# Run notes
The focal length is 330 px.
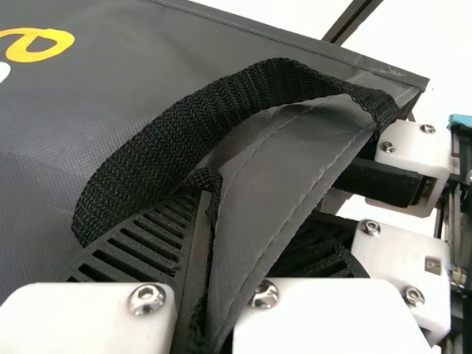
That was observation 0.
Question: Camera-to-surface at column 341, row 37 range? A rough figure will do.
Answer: Approximately 440 millimetres

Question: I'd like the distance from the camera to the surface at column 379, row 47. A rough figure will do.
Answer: Approximately 476 millimetres

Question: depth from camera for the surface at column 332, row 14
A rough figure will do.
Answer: Approximately 403 millimetres

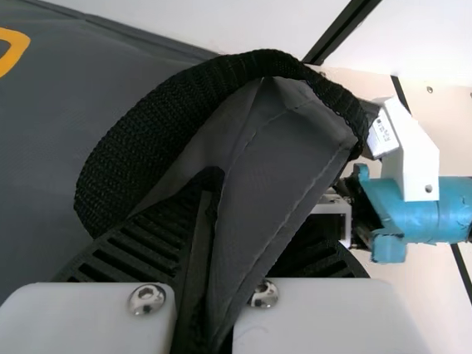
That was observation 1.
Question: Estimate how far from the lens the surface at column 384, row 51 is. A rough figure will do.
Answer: Approximately 487 millimetres

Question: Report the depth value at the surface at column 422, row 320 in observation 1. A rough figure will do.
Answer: Approximately 403 millimetres

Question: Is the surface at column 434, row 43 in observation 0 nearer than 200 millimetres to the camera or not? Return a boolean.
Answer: False

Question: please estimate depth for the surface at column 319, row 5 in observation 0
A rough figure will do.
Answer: Approximately 386 millimetres

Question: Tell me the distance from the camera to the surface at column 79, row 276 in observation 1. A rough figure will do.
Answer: Approximately 79 millimetres

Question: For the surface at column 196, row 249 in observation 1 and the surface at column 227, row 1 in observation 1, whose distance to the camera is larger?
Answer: The surface at column 227, row 1 in observation 1

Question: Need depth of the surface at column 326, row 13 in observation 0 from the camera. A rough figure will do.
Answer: Approximately 400 millimetres

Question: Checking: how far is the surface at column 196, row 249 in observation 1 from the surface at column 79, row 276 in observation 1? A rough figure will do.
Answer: Approximately 30 millimetres

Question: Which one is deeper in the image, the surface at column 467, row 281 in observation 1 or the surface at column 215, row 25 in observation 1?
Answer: The surface at column 467, row 281 in observation 1

